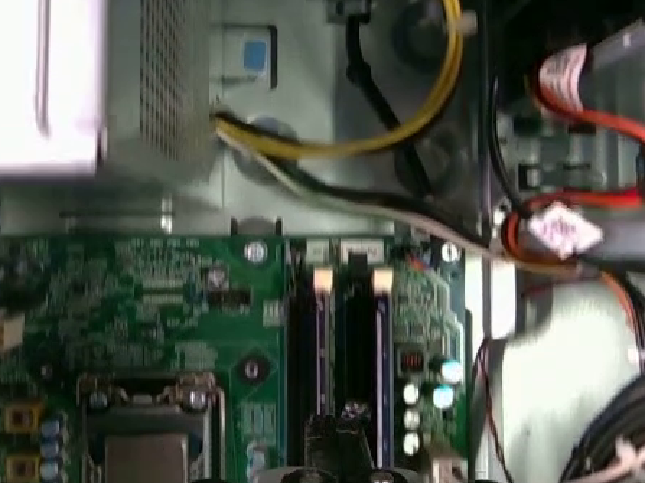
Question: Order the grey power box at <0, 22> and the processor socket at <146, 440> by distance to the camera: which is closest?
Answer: It's the grey power box.

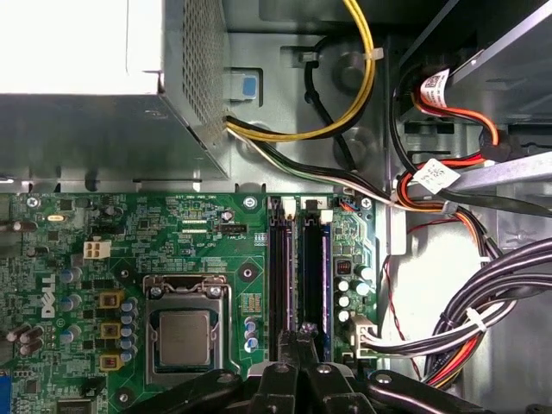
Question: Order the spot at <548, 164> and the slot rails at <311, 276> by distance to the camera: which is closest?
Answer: It's the spot at <548, 164>.

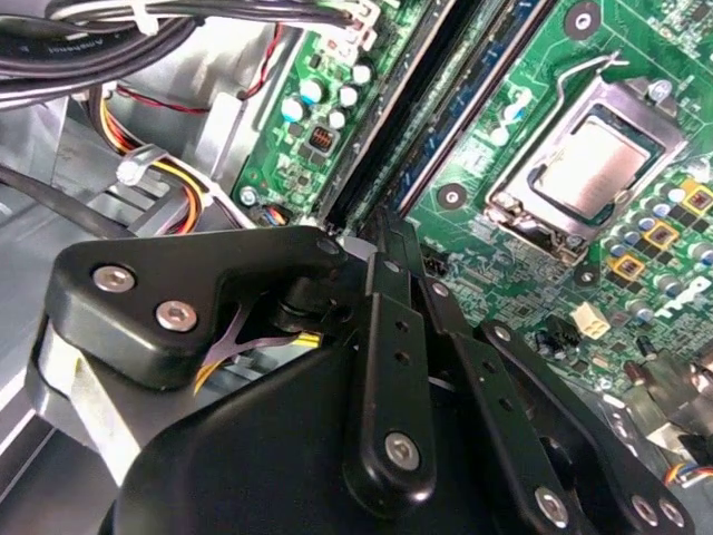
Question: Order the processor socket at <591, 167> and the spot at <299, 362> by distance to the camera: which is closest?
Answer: It's the spot at <299, 362>.

